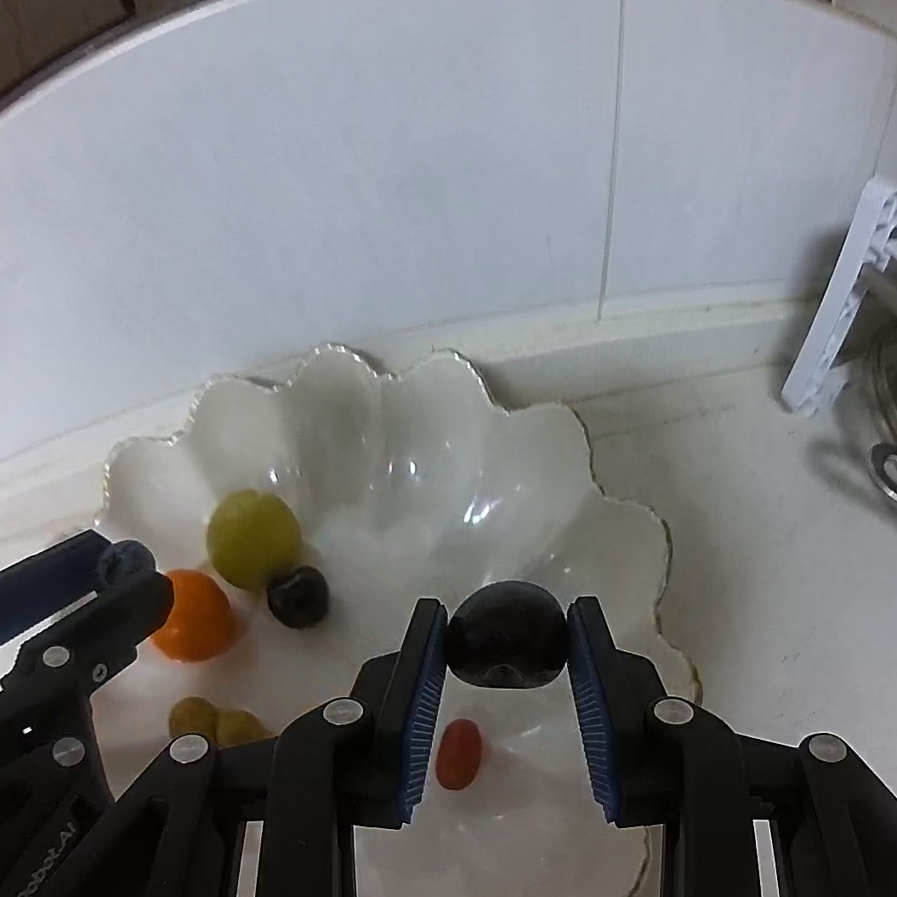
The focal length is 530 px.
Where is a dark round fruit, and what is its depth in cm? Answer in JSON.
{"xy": [508, 634], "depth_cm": 11.2}
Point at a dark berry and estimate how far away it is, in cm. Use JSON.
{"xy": [297, 597], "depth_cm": 21.6}
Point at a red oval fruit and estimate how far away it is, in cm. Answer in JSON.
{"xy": [459, 754], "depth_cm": 18.4}
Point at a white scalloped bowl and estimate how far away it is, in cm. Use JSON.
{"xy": [346, 405], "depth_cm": 25.3}
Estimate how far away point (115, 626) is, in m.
0.101
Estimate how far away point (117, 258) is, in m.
0.179
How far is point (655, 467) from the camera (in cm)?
28.9
